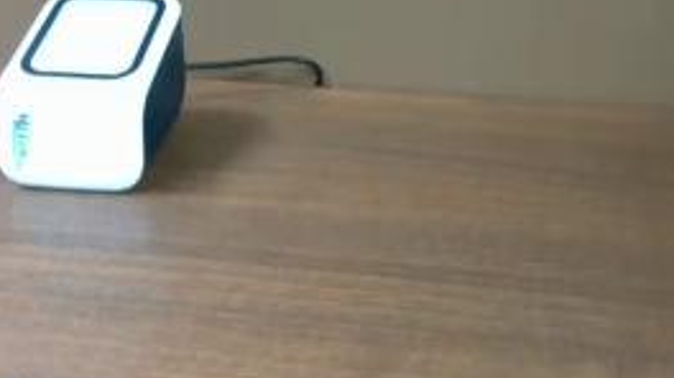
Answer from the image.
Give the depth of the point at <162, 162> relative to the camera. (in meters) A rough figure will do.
0.54 m
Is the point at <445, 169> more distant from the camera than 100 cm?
No
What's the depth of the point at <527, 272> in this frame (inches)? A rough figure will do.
17 in
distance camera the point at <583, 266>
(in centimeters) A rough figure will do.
43 cm
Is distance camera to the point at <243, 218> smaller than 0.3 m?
No
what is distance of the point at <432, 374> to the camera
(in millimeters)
365 mm
